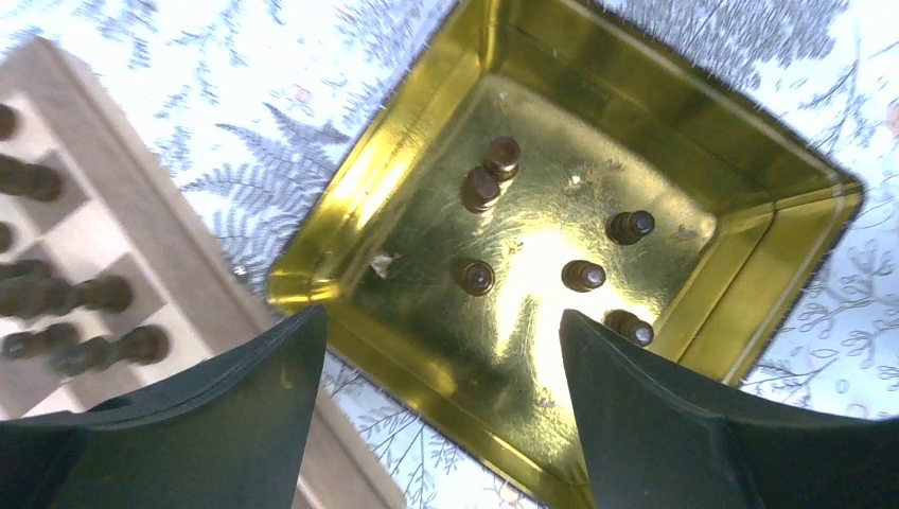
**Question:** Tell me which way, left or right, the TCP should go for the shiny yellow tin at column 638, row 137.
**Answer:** The shiny yellow tin at column 638, row 137? right.

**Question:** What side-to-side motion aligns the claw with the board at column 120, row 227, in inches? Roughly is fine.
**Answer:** Maybe 6 inches left.

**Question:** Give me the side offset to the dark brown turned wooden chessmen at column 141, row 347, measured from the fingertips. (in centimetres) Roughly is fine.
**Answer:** Close to 13 centimetres left.

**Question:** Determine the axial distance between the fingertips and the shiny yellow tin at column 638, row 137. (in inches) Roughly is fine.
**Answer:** The shiny yellow tin at column 638, row 137: 4 inches.

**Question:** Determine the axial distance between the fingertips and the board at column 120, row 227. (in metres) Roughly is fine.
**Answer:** Roughly 0.06 metres.

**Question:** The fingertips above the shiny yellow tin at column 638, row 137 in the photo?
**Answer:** No.

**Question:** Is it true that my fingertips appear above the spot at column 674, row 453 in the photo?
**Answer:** Yes.

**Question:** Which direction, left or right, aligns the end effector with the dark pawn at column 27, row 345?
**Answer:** Left, as far as I can tell.

